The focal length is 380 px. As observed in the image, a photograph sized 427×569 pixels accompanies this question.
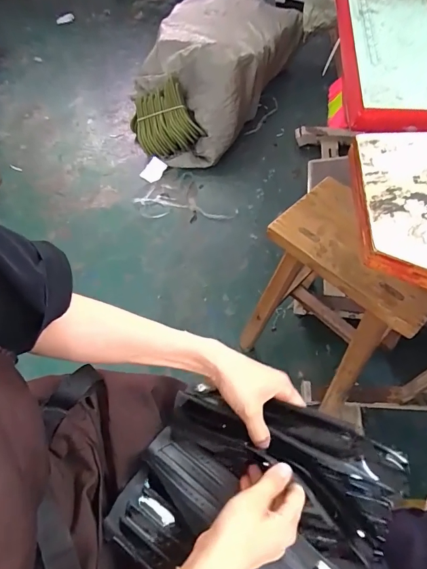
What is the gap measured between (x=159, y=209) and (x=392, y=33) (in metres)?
0.98

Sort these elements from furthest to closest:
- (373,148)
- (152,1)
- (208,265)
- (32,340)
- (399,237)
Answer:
(152,1) → (208,265) → (373,148) → (399,237) → (32,340)

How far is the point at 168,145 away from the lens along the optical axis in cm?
146.8

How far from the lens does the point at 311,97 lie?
1.54m

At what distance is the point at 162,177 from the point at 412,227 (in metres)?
1.22

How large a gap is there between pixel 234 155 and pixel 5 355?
4.441 feet

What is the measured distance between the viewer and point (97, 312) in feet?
1.28

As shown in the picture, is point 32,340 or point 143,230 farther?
point 143,230

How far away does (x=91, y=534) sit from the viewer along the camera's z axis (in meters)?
0.35

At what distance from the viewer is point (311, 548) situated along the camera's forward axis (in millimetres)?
391

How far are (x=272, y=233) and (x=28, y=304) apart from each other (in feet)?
1.64

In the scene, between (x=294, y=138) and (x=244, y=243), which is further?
(x=294, y=138)

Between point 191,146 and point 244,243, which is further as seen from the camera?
point 191,146

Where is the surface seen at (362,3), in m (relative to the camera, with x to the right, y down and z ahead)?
(0.238, -0.450, 0.599)

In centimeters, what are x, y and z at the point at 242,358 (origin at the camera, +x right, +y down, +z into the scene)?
(3.1, 7.9, 40.5)

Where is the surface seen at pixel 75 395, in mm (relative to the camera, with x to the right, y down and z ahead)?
(-150, 120, 409)

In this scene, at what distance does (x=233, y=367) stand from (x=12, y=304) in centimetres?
21.6

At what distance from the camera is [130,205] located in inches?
55.61

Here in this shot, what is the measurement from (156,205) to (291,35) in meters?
0.87

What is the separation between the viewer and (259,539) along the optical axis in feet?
1.04

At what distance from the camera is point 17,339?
0.34 m

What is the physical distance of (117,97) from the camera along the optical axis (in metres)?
1.73

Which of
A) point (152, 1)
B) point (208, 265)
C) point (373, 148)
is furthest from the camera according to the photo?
point (152, 1)
